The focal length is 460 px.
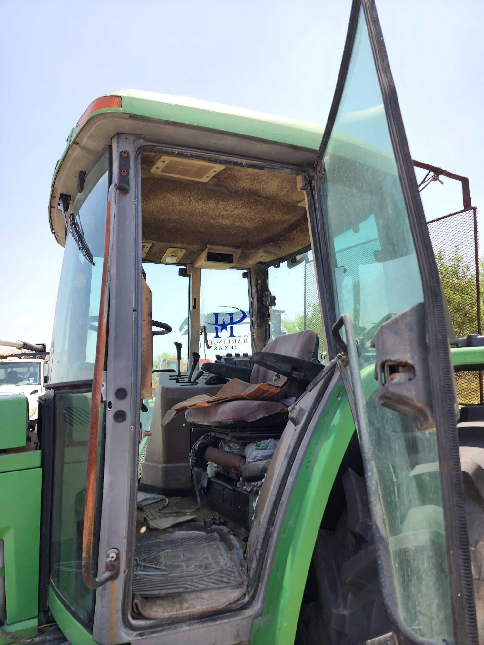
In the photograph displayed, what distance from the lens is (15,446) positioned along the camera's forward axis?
156cm

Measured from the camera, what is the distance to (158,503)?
273 centimetres

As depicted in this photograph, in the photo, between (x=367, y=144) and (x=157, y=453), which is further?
(x=157, y=453)

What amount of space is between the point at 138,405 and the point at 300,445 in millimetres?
547

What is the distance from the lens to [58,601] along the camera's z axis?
1535mm

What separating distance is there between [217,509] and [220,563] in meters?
0.73

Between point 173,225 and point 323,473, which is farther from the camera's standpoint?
point 173,225

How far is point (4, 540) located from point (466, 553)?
1.43 meters

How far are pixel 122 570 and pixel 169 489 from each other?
162 cm

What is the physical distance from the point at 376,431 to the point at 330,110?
98 cm

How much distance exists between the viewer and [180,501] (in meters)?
2.79

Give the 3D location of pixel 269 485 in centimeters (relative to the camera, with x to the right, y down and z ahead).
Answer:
(10, 57, 160)

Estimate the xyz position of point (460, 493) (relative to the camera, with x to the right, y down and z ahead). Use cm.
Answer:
(36, 28, 74)

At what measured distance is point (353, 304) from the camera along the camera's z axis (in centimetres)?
133

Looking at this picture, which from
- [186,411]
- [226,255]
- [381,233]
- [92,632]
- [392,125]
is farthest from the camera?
[226,255]

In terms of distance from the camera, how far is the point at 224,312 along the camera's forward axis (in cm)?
329

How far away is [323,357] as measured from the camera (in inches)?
99.6

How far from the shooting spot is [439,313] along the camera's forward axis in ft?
2.60

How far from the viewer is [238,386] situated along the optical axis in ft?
8.80

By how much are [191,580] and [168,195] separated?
1.76 m

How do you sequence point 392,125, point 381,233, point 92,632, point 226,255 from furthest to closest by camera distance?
point 226,255 → point 92,632 → point 381,233 → point 392,125

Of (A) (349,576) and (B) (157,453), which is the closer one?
(A) (349,576)

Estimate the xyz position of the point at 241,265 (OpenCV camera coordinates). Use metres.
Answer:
(0.00, -0.44, 3.48)
